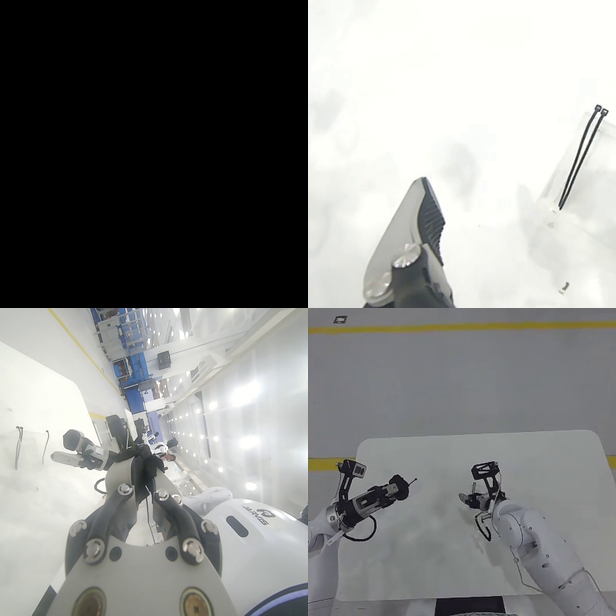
(1) Check whether the distance from the camera to the table located at [452, 19] exceeds 70 centimeters.
Solution: no
(2) More than 20 centimeters between the camera and the spot at [484, 182]?
Solution: yes
(3) What's the camera depth reading for the spot at [479, 208]? (Unit: centimeters)
Solution: around 26 centimeters
(4) How far apart are the spot at [329, 62] and the table located at [452, 19] in real space, point to point? (Unit: centimeters)
Solution: around 18 centimeters
(5) Tell me the distance from the viewpoint to the spot at [407, 74]. (Unit: centimeters)
Solution: around 34 centimeters
